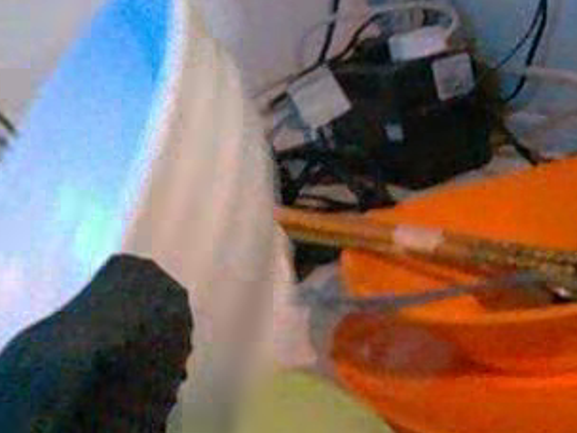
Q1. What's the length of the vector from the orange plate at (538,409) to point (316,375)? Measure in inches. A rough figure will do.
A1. Approx. 5 in.

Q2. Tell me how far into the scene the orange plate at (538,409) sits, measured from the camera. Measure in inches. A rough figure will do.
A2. Approx. 12 in.

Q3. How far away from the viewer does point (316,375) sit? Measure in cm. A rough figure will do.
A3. Approx. 40 cm.

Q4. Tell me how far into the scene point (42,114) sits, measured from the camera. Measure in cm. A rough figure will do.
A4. Approx. 28 cm.

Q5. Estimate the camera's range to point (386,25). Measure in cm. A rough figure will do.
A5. Approx. 78 cm.

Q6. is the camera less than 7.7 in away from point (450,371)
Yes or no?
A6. No.

